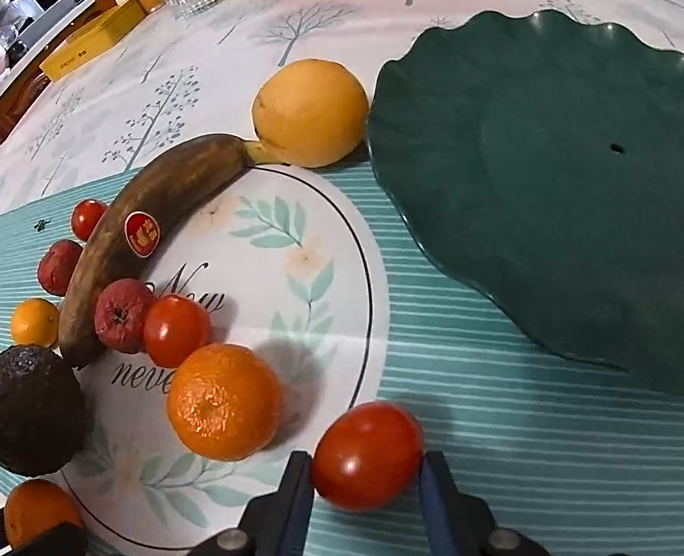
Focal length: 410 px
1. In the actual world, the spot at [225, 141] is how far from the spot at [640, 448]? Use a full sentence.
The segment joining the spot at [225, 141] and the spot at [640, 448] has a length of 230mm.
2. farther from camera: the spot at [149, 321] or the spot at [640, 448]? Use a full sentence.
In this photo, of the spot at [149, 321] and the spot at [640, 448], the more distant one is the spot at [149, 321].
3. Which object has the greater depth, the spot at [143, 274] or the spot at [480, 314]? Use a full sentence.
Between the spot at [480, 314] and the spot at [143, 274], the one that lies farther from the camera is the spot at [143, 274].
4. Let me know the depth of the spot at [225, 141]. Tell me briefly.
The depth at the spot at [225, 141] is 197mm.
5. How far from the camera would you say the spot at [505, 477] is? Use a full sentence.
From where the picture was taken, the spot at [505, 477] is about 112mm away.
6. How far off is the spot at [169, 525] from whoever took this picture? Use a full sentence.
The spot at [169, 525] has a depth from the camera of 130mm.
